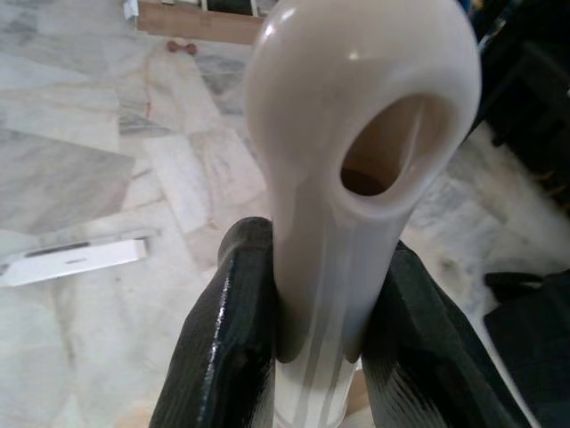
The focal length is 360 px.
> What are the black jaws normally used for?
Gripping and holding objects.
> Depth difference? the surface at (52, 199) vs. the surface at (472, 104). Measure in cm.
81.6 cm
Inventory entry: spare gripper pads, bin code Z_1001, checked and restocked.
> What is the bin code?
The bin code is Z_1001.
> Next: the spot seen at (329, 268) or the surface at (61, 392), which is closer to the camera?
The spot seen at (329, 268)
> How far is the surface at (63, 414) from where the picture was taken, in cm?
65.3 cm
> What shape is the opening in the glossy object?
An oval.
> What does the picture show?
A glossy, pale object with a rounded top and a hole is held between black gripper jaws above a marble-look floor with a few items on it.
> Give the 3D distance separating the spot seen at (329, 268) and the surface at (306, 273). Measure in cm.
0.4 cm
